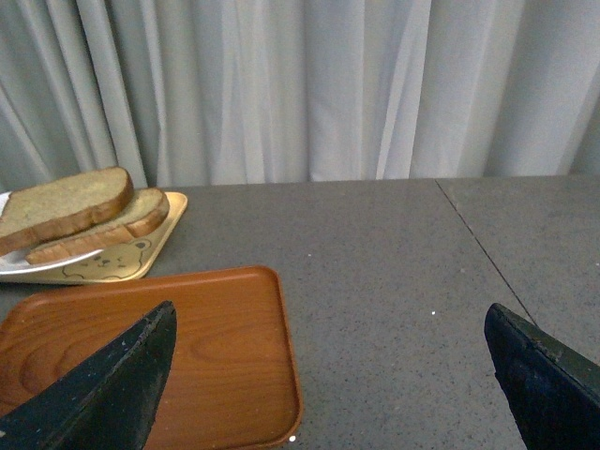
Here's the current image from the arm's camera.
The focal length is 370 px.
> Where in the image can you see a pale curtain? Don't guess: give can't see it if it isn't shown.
(282, 84)
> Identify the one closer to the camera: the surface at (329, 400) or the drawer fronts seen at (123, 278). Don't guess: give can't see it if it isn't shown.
can't see it
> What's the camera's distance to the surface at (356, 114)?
59.9 cm
